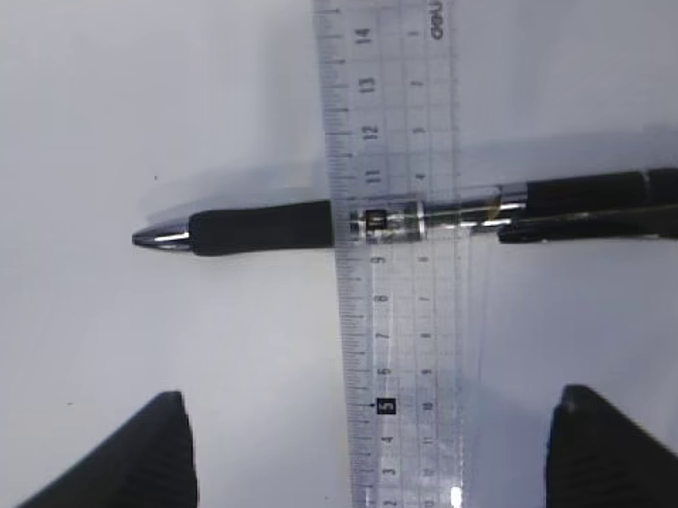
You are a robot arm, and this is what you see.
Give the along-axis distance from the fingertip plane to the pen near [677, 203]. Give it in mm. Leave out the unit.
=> 44
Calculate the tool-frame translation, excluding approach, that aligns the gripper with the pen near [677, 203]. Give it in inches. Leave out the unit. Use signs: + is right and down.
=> 2.7, -0.8
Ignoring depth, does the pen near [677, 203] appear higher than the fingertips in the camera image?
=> yes
